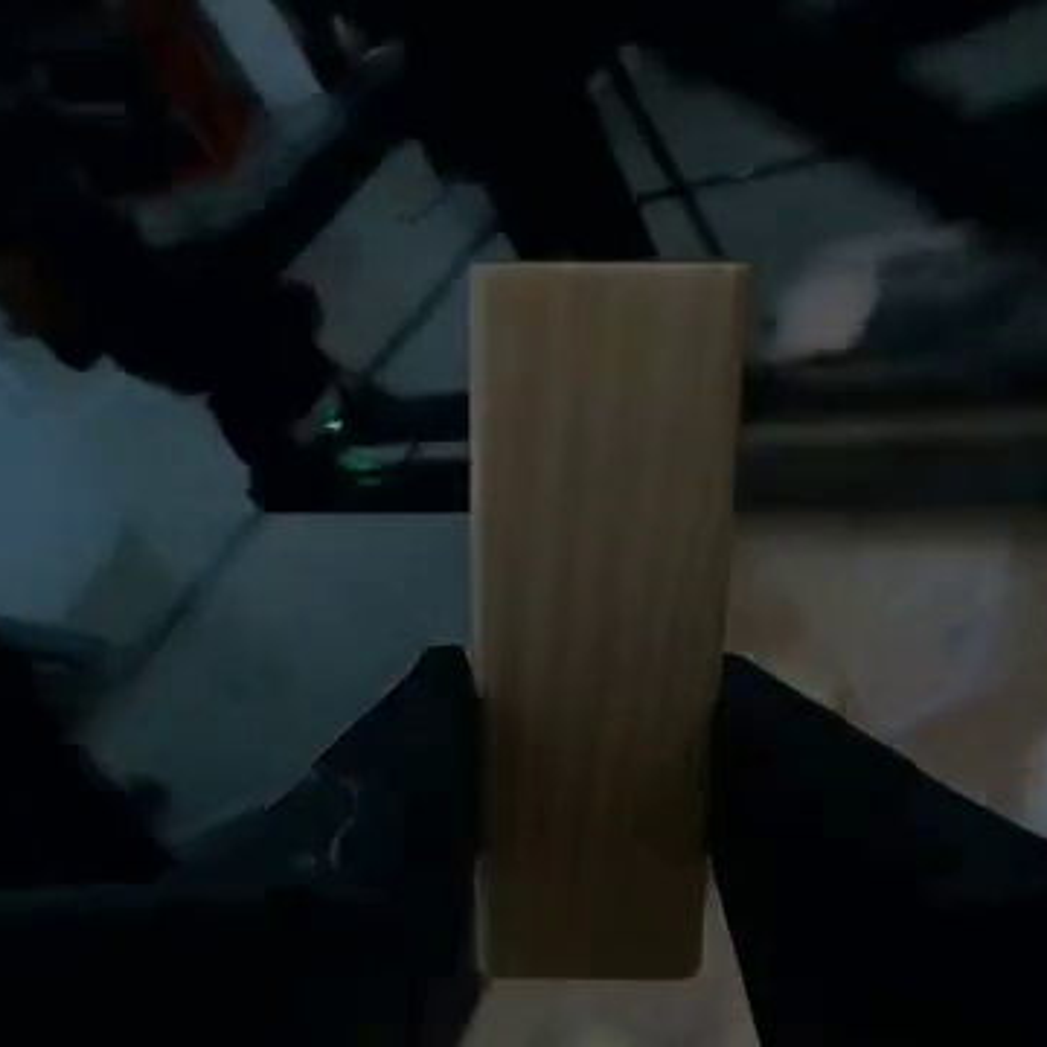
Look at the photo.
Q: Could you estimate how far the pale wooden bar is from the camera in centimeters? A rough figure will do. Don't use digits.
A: nine centimetres
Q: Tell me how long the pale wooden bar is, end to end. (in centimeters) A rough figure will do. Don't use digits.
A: seven centimetres
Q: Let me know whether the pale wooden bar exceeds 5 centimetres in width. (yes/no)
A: no
